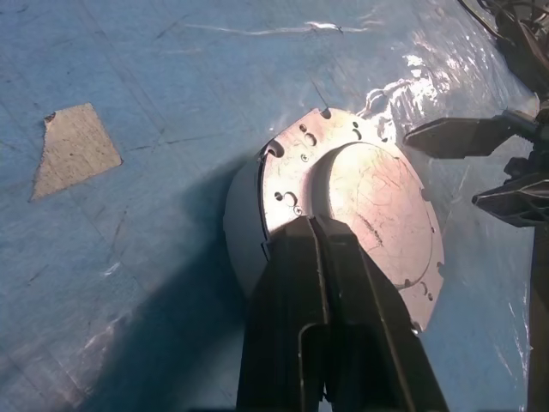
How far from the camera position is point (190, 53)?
15.1 centimetres

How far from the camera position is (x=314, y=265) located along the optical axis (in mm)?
73

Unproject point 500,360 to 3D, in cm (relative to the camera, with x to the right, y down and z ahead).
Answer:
(14.7, 9.8, 22.0)

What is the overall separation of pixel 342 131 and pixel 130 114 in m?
0.08

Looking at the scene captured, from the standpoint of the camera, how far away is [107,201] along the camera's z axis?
4.17 inches

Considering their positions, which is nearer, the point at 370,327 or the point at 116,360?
the point at 370,327

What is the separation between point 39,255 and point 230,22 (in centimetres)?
14.4

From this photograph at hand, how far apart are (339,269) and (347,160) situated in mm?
62

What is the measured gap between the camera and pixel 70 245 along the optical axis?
9.5 centimetres

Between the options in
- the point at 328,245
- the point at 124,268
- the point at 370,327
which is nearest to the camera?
the point at 370,327

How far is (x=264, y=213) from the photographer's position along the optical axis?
0.10 m

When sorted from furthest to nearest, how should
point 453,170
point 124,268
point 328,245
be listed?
point 453,170, point 124,268, point 328,245

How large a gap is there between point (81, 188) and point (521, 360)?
0.954 ft

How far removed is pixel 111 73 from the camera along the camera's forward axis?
4.82 inches

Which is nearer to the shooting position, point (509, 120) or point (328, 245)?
point (328, 245)

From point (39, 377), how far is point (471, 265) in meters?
0.26

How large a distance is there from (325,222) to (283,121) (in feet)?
0.30

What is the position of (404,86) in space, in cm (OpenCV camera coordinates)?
(10.9, -10.4, 28.3)

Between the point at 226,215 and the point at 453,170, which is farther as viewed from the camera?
the point at 453,170

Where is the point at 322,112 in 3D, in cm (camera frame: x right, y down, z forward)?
(1.9, -3.9, 13.5)

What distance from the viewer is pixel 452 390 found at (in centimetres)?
18.1

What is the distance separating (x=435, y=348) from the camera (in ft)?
0.60

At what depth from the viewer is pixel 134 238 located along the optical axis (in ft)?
0.35
